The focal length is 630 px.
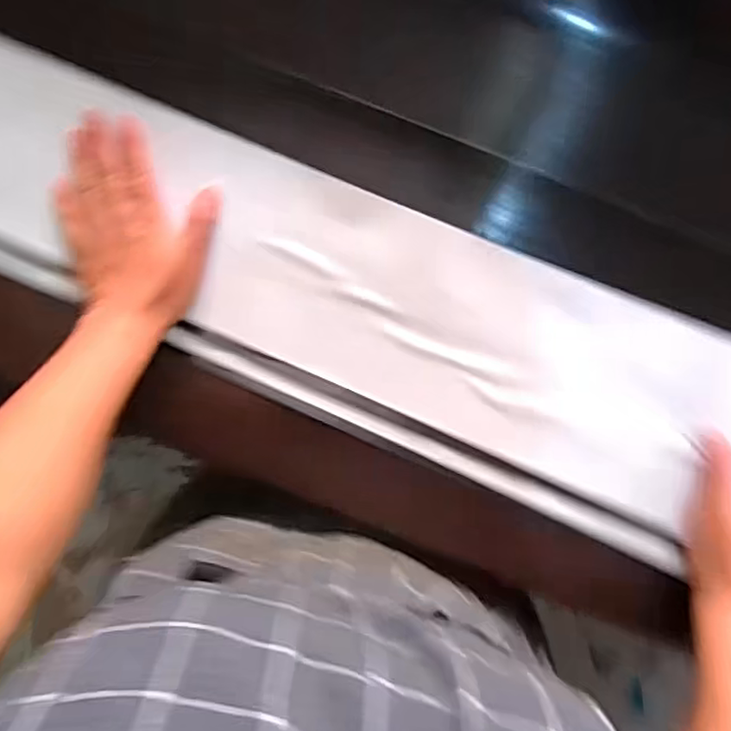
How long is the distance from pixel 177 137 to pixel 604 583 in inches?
18.16

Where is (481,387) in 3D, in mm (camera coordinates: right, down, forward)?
(84, 13, 468)

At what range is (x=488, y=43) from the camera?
1.598ft

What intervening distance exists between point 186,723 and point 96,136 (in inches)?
15.94

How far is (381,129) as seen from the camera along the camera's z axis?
0.511 metres

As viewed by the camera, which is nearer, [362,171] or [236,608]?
[236,608]

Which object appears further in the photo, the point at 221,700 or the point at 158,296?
the point at 158,296

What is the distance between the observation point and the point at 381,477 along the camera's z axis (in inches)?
20.79

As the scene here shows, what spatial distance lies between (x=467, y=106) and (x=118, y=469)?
111.0 cm

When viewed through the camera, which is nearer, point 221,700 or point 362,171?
point 221,700

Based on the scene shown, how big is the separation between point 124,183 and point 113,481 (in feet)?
3.346

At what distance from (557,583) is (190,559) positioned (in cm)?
27.8

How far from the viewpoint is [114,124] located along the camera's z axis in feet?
1.503

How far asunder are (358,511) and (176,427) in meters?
0.165

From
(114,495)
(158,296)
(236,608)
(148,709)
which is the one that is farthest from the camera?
(114,495)

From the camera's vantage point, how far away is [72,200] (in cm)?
45.6

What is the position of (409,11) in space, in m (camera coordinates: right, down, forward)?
(0.034, -0.285, 0.481)

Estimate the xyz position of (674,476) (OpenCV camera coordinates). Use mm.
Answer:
(222, 77, 467)

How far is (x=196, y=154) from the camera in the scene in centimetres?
45.6

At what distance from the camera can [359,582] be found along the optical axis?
0.415 metres

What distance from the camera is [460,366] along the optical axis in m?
0.471

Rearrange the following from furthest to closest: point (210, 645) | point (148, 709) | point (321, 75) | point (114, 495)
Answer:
1. point (114, 495)
2. point (321, 75)
3. point (210, 645)
4. point (148, 709)

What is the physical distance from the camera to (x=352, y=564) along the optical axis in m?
0.443
